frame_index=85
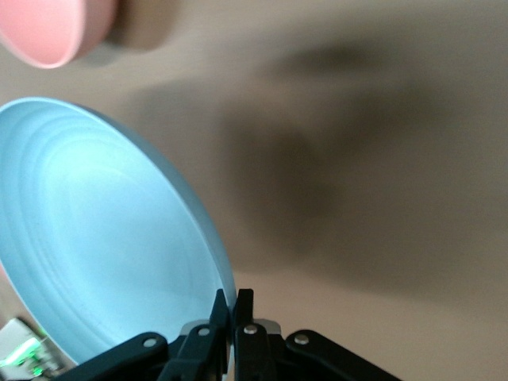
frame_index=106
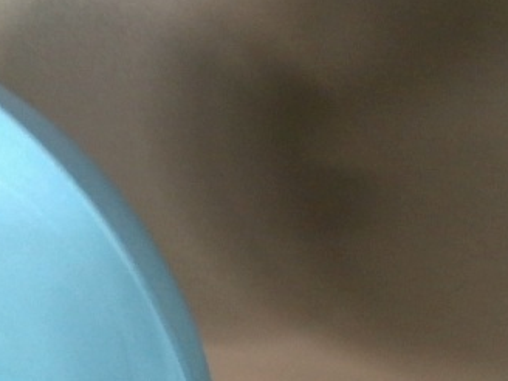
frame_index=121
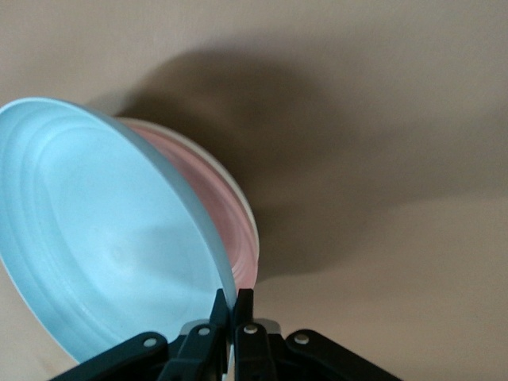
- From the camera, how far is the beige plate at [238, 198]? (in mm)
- Around 197 millimetres
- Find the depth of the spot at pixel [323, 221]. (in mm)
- Around 241 millimetres
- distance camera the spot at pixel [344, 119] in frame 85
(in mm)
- Around 212 millimetres
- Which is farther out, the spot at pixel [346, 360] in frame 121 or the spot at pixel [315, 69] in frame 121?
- The spot at pixel [315, 69] in frame 121
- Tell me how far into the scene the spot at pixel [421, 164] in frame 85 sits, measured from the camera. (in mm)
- Around 202 millimetres
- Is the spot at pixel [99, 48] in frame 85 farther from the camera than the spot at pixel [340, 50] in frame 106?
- Yes
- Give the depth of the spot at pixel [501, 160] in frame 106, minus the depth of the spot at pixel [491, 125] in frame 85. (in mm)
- 43 millimetres
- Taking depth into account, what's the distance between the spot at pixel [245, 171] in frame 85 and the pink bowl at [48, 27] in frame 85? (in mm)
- Around 219 millimetres
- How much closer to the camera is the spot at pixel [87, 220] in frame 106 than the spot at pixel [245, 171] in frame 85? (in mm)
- 114 millimetres
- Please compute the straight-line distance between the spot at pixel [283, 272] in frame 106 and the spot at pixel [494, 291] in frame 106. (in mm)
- Around 98 millimetres
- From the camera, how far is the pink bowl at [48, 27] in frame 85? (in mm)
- Around 273 millimetres
